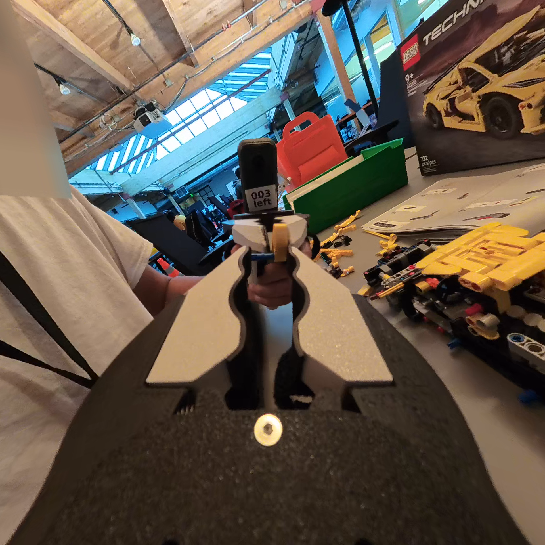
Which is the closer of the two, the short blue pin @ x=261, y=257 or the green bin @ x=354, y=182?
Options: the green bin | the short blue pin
the short blue pin
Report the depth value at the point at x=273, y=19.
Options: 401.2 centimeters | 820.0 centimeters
401.2 centimeters
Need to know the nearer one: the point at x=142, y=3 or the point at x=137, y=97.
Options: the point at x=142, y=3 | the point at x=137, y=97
the point at x=142, y=3
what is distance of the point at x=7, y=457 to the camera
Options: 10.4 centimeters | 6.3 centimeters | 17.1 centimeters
17.1 centimeters
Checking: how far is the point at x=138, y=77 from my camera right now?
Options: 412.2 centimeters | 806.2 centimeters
412.2 centimeters
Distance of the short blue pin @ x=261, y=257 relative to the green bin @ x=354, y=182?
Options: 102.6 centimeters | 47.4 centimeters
47.4 centimeters
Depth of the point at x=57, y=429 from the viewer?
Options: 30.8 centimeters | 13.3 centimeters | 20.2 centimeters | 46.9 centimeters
20.2 centimeters
